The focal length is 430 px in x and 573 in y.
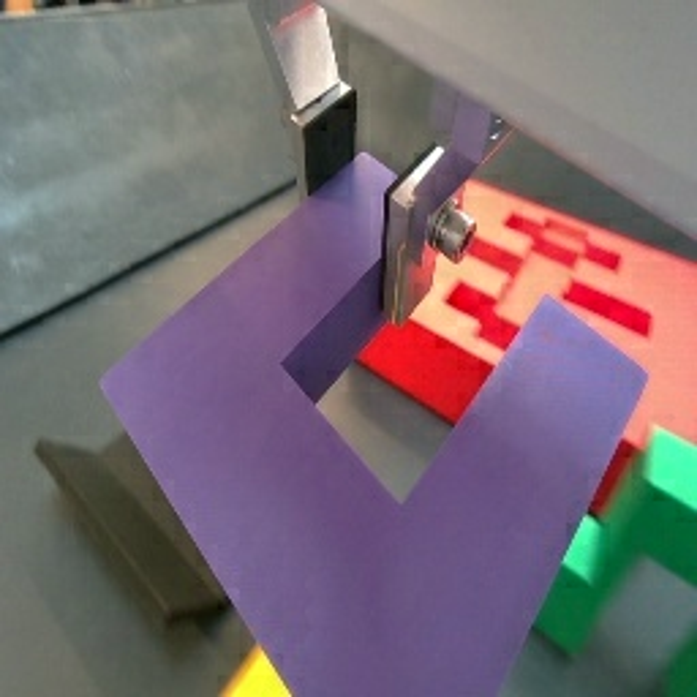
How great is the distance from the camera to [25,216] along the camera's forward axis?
36.8 cm

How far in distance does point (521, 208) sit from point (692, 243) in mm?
182

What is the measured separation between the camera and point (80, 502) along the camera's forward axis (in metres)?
0.21

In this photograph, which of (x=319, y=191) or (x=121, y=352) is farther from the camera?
(x=121, y=352)

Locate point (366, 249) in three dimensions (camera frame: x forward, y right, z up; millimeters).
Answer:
(136, 8, 24)

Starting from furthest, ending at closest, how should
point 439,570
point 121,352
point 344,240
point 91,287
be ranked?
1. point 91,287
2. point 121,352
3. point 344,240
4. point 439,570

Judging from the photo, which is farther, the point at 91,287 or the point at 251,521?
the point at 91,287

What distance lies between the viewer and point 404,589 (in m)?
0.09

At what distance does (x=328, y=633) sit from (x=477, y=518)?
0.04 m

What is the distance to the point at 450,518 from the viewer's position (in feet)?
0.33

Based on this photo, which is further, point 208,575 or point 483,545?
point 208,575

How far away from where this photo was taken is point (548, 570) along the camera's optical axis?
0.309 ft

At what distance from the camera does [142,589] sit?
0.626 feet

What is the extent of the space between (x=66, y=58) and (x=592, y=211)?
57.5 cm

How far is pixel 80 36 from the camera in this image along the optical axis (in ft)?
1.43

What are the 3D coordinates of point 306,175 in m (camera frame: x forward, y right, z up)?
(0.144, -0.012, 0.044)

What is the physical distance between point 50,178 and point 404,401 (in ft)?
1.16

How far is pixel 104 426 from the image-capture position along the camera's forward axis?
0.972 ft

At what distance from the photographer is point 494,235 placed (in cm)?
39.8

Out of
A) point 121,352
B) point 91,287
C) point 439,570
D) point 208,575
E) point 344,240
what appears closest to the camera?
point 439,570

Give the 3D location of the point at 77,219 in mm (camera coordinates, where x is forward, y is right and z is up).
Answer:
(393, -246, 90)

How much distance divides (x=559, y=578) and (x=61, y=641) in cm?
24.8

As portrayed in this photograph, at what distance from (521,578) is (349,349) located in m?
0.07
